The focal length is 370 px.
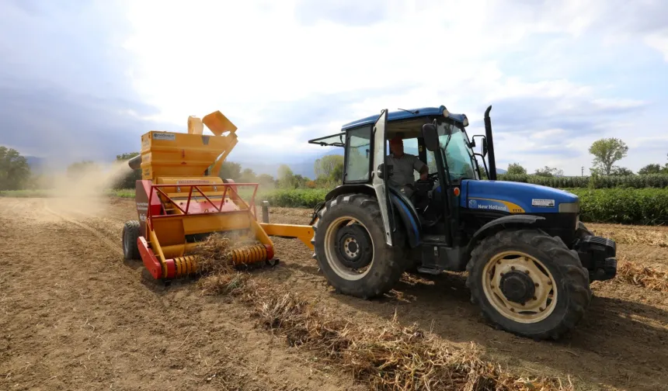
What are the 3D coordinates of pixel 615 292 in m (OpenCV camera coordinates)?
(3.65, 1.26, 4.75)

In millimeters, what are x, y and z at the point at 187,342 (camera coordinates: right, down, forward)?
(-1372, 1379, 3439)

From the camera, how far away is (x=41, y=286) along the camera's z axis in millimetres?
5125

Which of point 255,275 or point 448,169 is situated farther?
point 255,275

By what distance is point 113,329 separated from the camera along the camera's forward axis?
3758 mm

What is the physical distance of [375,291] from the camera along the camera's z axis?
4426 mm

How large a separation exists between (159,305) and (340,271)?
227 cm

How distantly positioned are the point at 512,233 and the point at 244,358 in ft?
8.80

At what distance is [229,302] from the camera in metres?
4.47

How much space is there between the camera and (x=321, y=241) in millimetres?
5020

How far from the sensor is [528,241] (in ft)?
11.1

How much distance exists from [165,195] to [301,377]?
433 cm

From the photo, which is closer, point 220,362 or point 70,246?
point 220,362

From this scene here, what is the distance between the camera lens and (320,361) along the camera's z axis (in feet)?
10.0

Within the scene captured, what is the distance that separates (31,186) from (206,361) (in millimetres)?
52589

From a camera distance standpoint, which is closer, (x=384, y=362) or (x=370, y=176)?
(x=384, y=362)

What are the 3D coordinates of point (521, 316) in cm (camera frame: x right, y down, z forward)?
(179, 115, 350)

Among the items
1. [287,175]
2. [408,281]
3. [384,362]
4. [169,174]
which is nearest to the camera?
[384,362]

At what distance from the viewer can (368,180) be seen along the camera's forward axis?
471 centimetres

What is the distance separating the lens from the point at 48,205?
2047 cm

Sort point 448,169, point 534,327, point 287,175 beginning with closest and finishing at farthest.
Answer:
point 534,327, point 448,169, point 287,175

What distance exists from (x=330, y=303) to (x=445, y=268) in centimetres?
142

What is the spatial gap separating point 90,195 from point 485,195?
2293 cm
